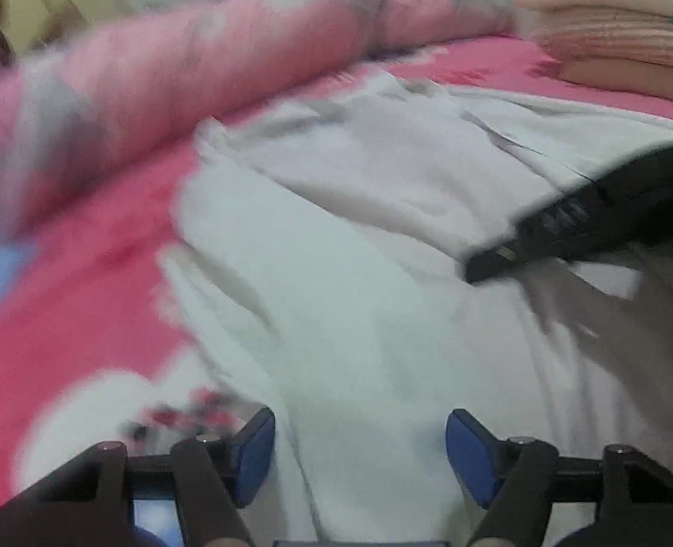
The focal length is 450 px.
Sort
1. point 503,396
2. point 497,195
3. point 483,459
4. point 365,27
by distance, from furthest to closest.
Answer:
1. point 365,27
2. point 497,195
3. point 503,396
4. point 483,459

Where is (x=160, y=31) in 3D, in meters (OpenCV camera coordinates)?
(-0.296, -0.408, 0.642)

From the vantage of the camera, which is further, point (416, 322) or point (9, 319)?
point (9, 319)

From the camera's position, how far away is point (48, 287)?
39.8cm

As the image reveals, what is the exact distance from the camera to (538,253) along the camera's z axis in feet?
0.567

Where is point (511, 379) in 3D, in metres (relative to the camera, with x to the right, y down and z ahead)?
(0.069, 0.041, 0.166)

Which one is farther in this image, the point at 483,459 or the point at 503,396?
the point at 503,396

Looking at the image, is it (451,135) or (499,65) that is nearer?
(451,135)

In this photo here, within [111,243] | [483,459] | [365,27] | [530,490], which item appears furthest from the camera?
[365,27]

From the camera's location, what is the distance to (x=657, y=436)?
0.135m

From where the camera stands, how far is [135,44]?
2.034 feet

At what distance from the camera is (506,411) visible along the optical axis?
15.5 centimetres

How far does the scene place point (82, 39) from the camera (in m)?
0.618

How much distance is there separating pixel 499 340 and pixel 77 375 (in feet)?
0.827

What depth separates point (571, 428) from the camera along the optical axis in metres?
0.147

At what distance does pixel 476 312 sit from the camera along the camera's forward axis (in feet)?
0.658

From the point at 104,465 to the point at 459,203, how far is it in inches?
10.58

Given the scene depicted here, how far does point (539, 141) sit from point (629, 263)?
0.201 metres

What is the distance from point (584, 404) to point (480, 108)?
372 mm

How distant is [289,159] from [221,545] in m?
0.423

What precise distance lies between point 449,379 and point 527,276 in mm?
71

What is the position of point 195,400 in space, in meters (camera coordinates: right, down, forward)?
(-0.071, 0.062, 0.212)

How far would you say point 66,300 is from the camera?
1.158 feet
